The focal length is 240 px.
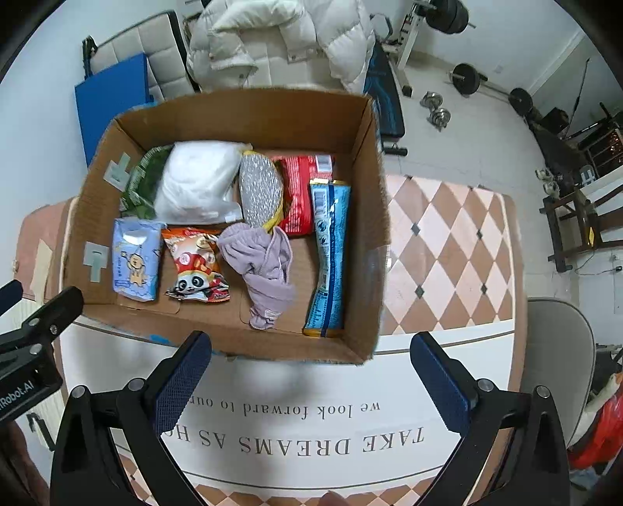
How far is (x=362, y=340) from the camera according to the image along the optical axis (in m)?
0.186

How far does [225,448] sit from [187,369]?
265 mm

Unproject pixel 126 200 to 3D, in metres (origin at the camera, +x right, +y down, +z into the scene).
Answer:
(-0.228, -0.079, 0.227)

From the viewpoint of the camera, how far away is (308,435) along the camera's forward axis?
0.246 metres

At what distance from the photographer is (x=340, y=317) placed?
0.248 metres

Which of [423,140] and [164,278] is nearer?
[164,278]

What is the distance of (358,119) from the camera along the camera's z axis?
22.6cm

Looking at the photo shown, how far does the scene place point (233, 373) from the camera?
25.7 centimetres

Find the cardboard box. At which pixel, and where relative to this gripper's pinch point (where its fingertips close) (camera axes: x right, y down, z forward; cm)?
(370,218), offset (5.2, -7.7, 7.7)

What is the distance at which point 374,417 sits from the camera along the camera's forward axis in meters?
0.252

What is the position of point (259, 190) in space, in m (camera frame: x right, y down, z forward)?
(-0.054, -0.079, 0.247)

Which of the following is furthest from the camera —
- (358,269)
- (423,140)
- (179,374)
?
(423,140)

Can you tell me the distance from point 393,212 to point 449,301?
141 mm

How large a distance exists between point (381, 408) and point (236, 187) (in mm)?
325

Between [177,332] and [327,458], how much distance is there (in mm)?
248

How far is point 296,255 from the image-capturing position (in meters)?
0.274

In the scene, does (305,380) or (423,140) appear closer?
(305,380)

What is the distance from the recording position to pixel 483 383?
63 millimetres
